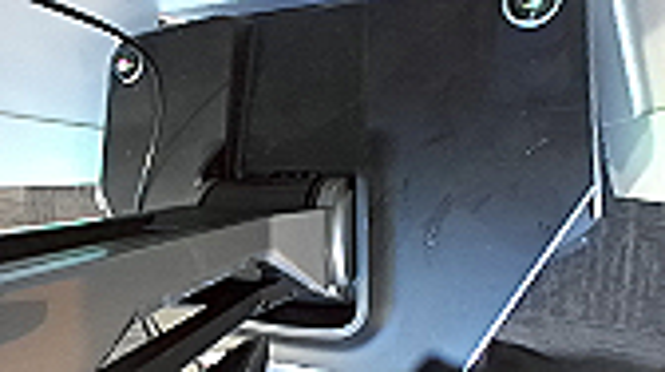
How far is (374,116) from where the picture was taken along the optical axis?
0.41m

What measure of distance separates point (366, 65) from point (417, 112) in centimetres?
8.8

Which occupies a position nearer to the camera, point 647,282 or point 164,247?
point 164,247

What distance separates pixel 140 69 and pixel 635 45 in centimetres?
65.4

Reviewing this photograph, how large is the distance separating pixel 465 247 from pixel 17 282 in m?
0.36

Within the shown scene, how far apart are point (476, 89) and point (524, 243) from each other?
171mm

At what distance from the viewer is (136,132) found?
52.4cm

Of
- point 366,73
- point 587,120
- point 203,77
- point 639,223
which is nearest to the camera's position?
point 587,120

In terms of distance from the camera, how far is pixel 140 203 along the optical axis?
0.51 metres

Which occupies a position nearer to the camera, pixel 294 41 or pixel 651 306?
pixel 294 41

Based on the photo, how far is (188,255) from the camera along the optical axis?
0.17 m

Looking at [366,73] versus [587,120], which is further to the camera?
[366,73]

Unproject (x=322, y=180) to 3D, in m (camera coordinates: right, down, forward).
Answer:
(0.000, -0.009, 0.365)

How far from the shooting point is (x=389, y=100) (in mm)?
407

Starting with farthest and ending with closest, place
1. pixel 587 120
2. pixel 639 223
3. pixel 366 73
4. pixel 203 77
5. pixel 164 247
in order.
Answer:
1. pixel 639 223
2. pixel 203 77
3. pixel 366 73
4. pixel 587 120
5. pixel 164 247

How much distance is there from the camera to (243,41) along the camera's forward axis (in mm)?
503

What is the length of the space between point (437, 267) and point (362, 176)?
5.10 inches

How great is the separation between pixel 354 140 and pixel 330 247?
0.17 m

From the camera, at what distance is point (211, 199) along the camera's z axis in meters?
0.38

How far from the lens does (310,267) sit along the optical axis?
0.30 metres

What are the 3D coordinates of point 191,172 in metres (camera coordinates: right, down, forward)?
(-0.184, -0.024, 0.486)

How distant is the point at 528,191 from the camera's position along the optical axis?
1.166 feet

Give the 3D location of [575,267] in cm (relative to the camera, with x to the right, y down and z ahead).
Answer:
(45.6, 14.1, 61.8)
